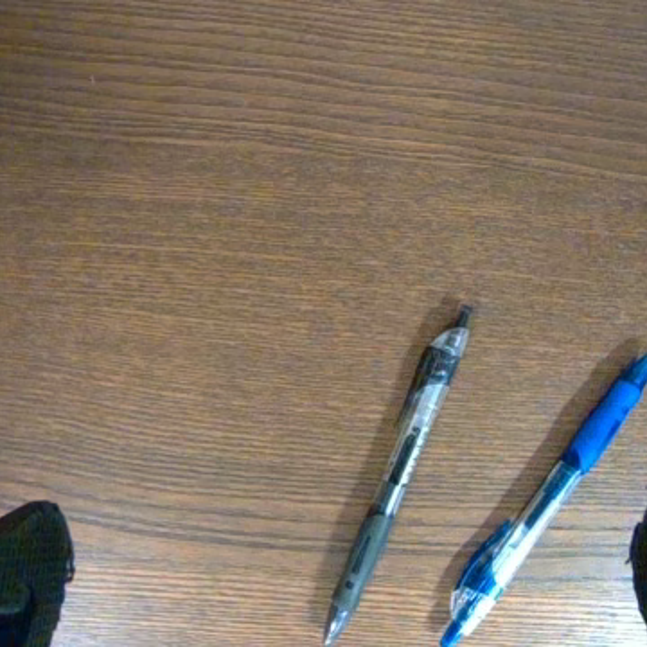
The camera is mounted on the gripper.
For alignment with the grey pen at pixel 444,351, the direction of travel is right.
The forward distance from the fingertips along the tool axis to the blue pen at pixel 493,565 is 9.4 centimetres.
Relative to the gripper, the blue pen at pixel 493,565 is on the right.
Projected onto the approach axis, the distance from the fingertips to the grey pen at pixel 444,351 comes to 13.4 centimetres.
